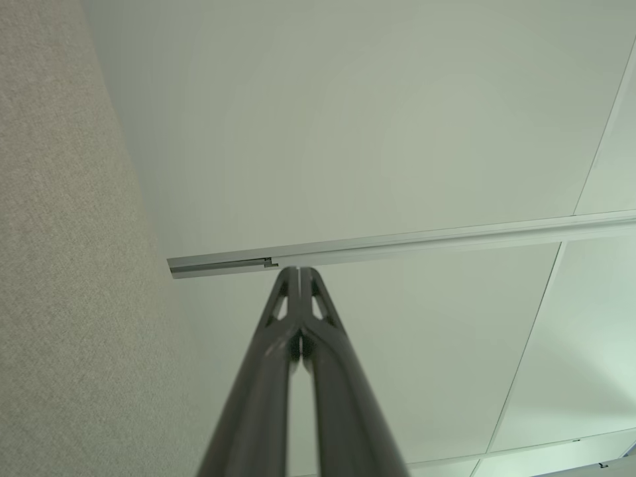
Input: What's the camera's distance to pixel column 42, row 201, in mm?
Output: It's roughly 204mm from the lens.
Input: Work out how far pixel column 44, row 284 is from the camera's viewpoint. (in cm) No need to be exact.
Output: Depth: 19cm.
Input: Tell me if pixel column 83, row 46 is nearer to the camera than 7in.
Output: No
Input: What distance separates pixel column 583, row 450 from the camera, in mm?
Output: 1303mm, roughly.
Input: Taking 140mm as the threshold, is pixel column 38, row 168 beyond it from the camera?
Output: Yes
